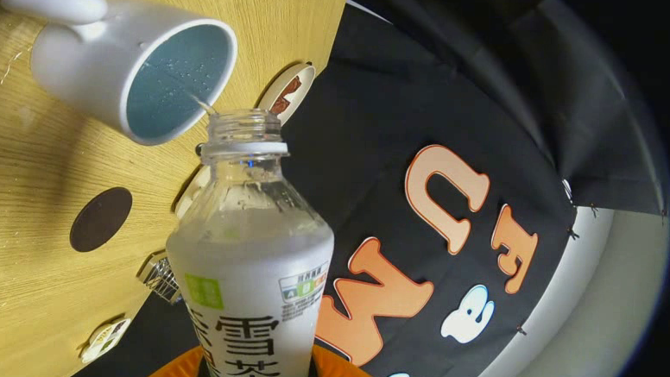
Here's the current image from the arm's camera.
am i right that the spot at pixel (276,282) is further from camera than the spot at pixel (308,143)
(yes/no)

No.

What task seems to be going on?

Pouring a drink from a bottle into a mug

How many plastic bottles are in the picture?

There is one plastic bottle.

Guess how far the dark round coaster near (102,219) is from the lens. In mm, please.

278 mm.

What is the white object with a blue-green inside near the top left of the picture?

It is a mug.

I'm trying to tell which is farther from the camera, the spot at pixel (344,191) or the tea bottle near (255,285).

The spot at pixel (344,191).

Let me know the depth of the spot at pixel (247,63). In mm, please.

401 mm.

